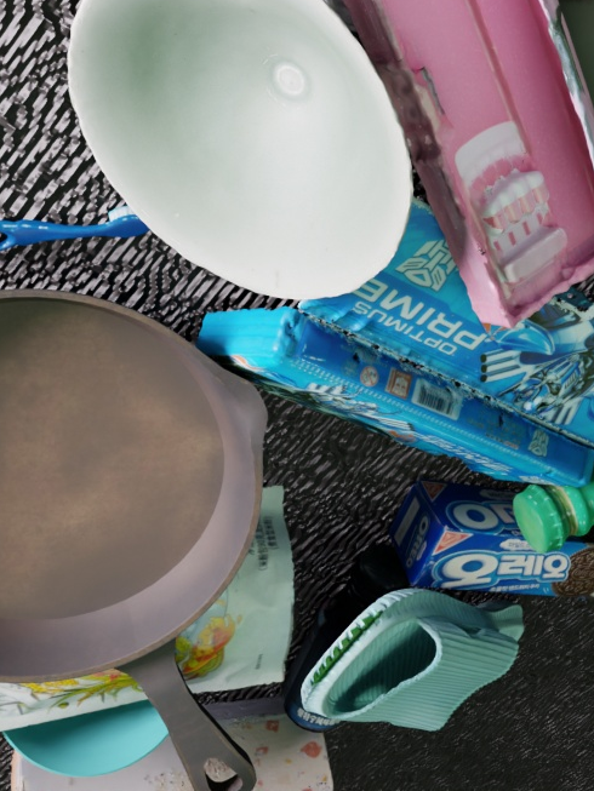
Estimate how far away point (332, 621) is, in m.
0.770
